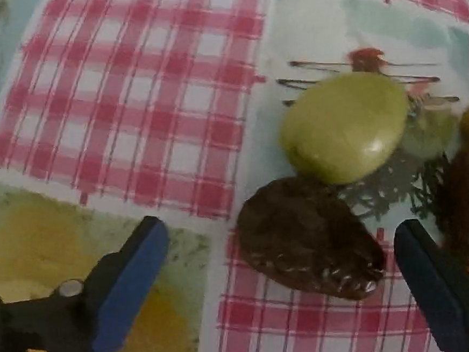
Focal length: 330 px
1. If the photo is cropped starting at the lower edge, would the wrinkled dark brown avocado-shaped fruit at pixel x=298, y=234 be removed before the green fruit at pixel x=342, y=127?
Yes
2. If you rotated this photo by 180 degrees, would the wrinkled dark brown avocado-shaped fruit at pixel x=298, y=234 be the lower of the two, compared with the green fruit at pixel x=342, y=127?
No
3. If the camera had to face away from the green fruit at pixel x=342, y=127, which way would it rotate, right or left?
Left
